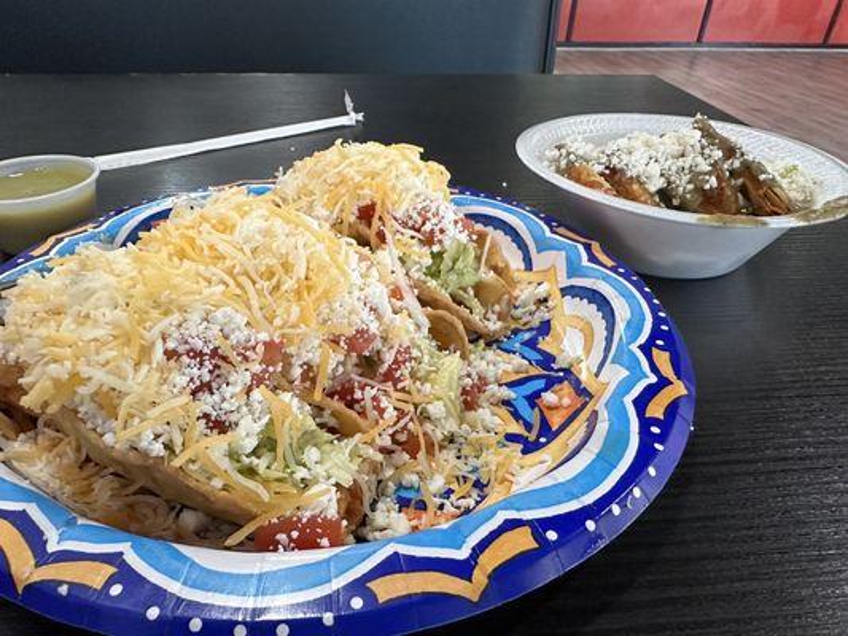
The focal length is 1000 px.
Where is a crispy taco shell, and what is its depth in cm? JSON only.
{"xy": [159, 474], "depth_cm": 30.7}
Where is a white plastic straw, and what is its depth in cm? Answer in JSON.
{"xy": [225, 142], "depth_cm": 63.7}
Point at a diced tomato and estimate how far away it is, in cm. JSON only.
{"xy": [299, 533], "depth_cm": 30.7}
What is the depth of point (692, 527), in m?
0.327
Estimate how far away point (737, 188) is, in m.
0.494
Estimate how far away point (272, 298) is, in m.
0.337
